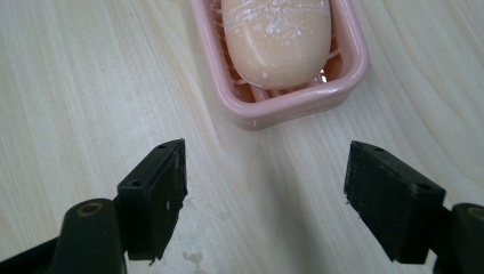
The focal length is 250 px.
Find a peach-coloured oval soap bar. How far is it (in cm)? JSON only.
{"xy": [277, 30], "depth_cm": 12.6}
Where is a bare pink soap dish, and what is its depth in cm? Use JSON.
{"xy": [259, 107], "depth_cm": 13.3}
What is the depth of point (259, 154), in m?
0.163
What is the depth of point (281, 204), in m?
0.158
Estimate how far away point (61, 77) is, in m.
0.180
